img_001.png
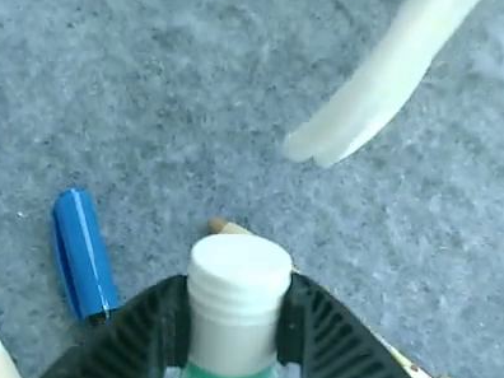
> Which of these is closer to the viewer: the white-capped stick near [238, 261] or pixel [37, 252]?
the white-capped stick near [238, 261]
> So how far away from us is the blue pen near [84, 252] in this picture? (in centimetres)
17.8cm
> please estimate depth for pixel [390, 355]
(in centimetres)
9.9cm
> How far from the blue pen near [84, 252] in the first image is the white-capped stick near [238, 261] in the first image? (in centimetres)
7.8cm
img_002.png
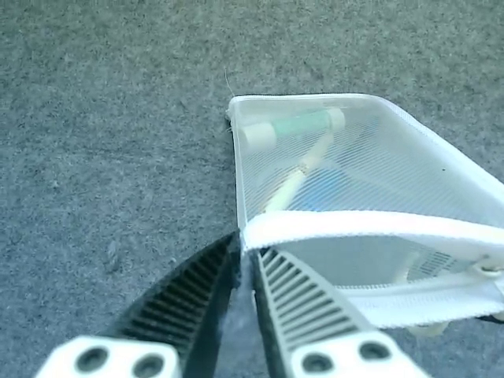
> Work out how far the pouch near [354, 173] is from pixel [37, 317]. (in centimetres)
27.5cm
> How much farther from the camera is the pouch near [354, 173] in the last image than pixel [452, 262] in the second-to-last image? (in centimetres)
8.1cm
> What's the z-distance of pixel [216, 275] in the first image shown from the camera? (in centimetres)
11.2cm
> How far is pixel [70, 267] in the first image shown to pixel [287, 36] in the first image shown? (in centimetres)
10.9cm
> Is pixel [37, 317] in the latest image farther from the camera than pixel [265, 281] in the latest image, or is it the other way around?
pixel [37, 317] in the latest image
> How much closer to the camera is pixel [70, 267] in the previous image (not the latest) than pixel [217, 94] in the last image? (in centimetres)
12.9cm
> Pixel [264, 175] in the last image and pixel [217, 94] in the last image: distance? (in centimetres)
8.4cm
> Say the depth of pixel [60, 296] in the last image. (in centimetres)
28.8cm
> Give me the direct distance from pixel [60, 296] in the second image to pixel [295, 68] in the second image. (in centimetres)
27.1cm
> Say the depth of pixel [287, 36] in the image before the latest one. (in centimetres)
20.7cm
